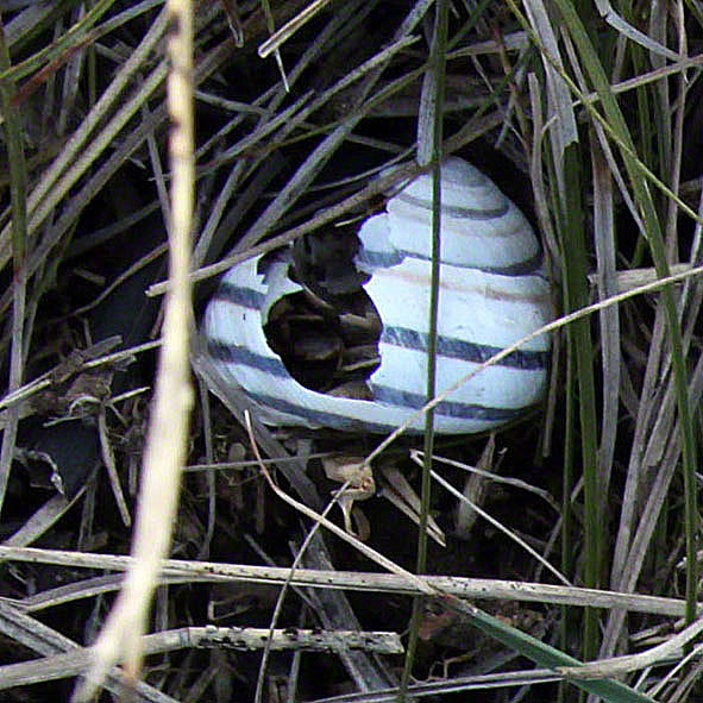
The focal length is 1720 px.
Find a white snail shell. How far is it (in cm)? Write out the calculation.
Location: (400, 300)
Endpoints: (224, 371), (543, 276)
Size in pixels = sqrt((543 - 224)**2 + (371 - 276)**2) = 333 px
Actual size ~ 1.9 cm
Distance from the camera = focal length * actual size / size in pixels = 1720 * 1.9 / 333 = 9.8 cm
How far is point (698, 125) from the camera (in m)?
0.104
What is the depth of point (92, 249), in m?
0.108
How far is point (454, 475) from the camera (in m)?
0.104
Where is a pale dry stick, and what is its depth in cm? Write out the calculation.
Location: (296, 231)
Endpoints: (149, 295), (420, 169)
Size in pixels = sqrt((420 - 149)**2 + (295 - 169)**2) = 299 px
Actual size ~ 1.8 cm
Distance from the camera = focal length * actual size / size in pixels = 1720 * 1.8 / 299 = 10.4 cm
